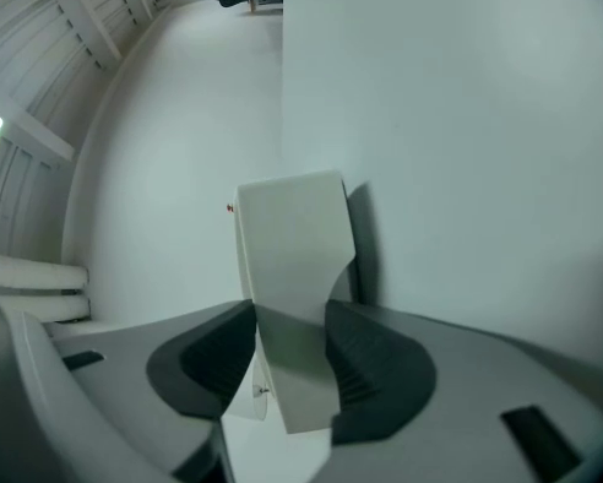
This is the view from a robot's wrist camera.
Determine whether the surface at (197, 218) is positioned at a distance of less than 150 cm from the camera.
yep
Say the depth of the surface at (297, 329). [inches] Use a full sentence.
The z-distance from the camera to the surface at (297, 329) is 4.6 in.
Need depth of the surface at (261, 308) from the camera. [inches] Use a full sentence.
The camera is separated from the surface at (261, 308) by 4.4 in.
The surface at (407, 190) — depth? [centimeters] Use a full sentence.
Looking through the camera, the surface at (407, 190) is about 7.8 cm away.
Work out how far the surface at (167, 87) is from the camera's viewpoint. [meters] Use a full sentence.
Measured from the camera, the surface at (167, 87) is 0.927 m away.
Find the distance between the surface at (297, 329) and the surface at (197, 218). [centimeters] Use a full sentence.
The distance of the surface at (297, 329) from the surface at (197, 218) is about 104.6 cm.
